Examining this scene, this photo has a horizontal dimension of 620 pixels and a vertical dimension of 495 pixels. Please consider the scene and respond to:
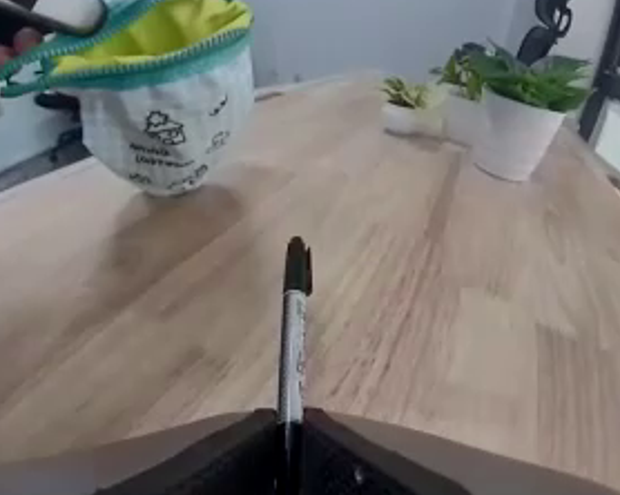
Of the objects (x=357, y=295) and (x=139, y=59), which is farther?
(x=357, y=295)

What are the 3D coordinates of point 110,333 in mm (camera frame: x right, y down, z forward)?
(-112, 49, 167)

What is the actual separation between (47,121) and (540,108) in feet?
10.09

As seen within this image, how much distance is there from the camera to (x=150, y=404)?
0.456 feet

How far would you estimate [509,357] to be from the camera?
17.9cm

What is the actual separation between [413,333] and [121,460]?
0.537 feet

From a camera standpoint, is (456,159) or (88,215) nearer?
(88,215)

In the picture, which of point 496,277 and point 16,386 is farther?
point 496,277

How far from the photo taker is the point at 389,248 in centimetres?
25.4

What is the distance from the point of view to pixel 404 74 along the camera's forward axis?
2.53 meters

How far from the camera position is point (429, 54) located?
92.91 inches

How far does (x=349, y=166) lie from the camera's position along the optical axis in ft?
1.23

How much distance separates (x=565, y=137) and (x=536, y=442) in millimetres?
801

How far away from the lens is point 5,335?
15.3 centimetres

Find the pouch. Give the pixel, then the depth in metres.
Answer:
[157, 101], 0.157 metres

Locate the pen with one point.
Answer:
[291, 353]

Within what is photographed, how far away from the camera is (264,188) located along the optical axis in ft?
1.04

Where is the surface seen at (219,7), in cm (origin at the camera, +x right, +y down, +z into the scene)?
(-4.8, -13.3, 15.8)

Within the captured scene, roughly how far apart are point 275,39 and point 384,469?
343.2 cm

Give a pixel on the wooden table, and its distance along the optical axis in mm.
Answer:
(493,282), 232 mm
